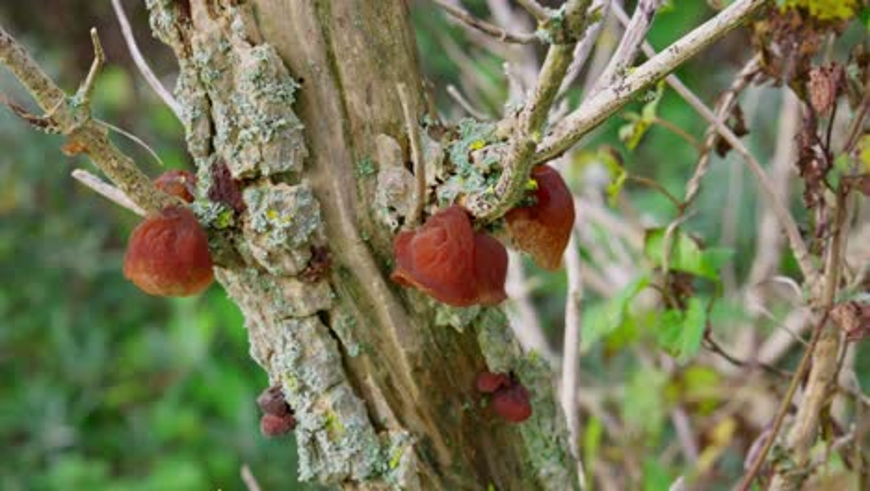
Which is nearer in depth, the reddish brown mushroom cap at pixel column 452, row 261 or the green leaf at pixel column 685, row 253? reddish brown mushroom cap
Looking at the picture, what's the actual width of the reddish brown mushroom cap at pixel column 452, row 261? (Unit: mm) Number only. 43
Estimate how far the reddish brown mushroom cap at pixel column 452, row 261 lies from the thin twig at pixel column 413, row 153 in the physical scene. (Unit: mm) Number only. 42
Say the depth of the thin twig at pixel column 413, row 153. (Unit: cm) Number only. 61.1
